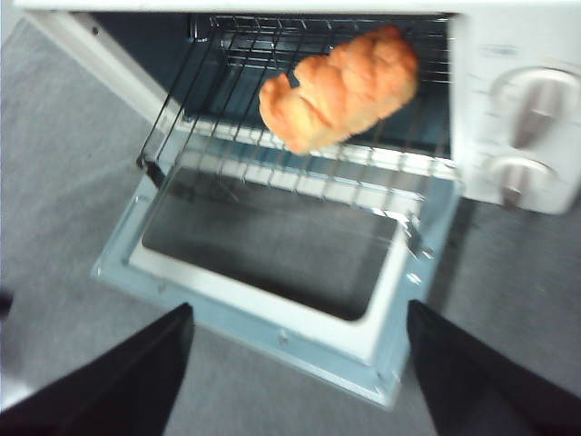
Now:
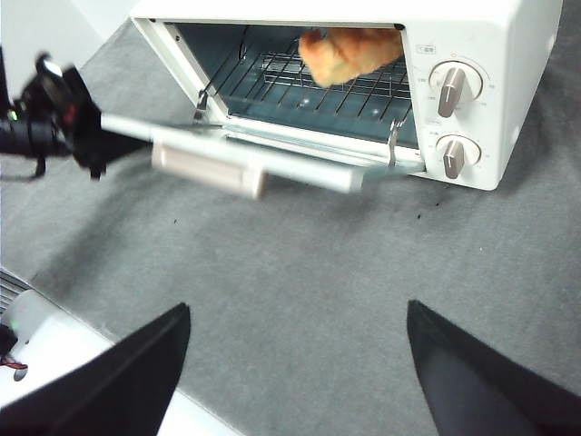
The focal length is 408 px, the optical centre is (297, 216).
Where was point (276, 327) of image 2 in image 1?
[286, 408]
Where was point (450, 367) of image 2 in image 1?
on the gripper
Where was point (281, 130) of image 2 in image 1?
[259, 137]
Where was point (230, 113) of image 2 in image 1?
[186, 113]
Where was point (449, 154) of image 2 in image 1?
[515, 187]
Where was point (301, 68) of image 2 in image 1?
[274, 45]
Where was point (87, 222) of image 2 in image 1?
[30, 267]
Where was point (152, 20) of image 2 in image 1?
[53, 11]
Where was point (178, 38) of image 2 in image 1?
[96, 30]
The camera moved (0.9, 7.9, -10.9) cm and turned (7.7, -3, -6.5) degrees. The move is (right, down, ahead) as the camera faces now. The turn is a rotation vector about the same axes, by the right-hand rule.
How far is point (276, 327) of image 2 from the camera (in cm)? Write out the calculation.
Same point in image 1: (286, 408)
Lens distortion: small
Without the rotation = (286, 408) rotated by (-7.7, 3, 6.5) degrees = (281, 478)
Shift in y = 478 − 327 = 151 px
Pixels from centre = 478 − 216 = 262 px
Depth = (focal length × move down − pixels from centre × move ahead) / shift = (408 × 7.9 − 262 × (-10.9)) / 151 = (3223.2 − (-2855.8)) / 151 = 6079 / 151 = 40.3 cm
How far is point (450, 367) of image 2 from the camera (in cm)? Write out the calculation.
Same point in image 1: it moves with the camera, so can't triangulate
Depth ≈ 9.2 cm
